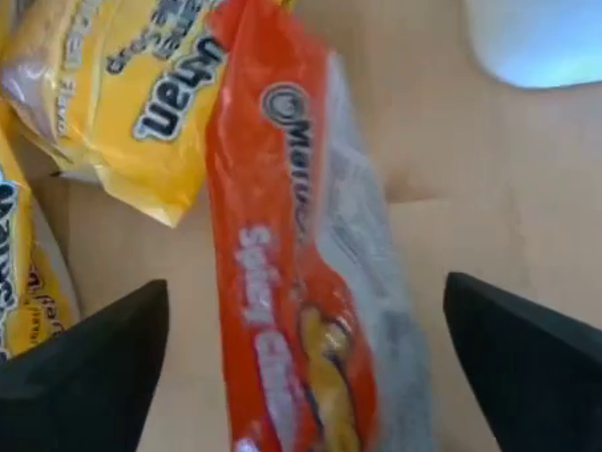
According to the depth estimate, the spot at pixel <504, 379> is 89 mm from the camera.
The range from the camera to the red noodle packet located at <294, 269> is 79 mm.
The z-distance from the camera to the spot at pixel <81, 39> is 152 mm.
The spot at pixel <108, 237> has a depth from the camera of 185 mm.
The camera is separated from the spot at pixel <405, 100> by 183 mm.
